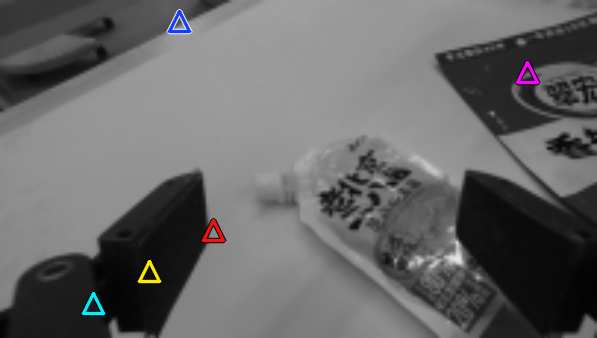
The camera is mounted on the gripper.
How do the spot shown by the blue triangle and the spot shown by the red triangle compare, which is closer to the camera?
the spot shown by the red triangle
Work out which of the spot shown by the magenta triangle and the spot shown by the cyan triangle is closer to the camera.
the spot shown by the cyan triangle
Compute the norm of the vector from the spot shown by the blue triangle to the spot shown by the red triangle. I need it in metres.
1.856 metres
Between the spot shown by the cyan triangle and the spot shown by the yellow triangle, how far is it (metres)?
0.015 metres
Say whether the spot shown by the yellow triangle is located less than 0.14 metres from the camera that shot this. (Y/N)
Y
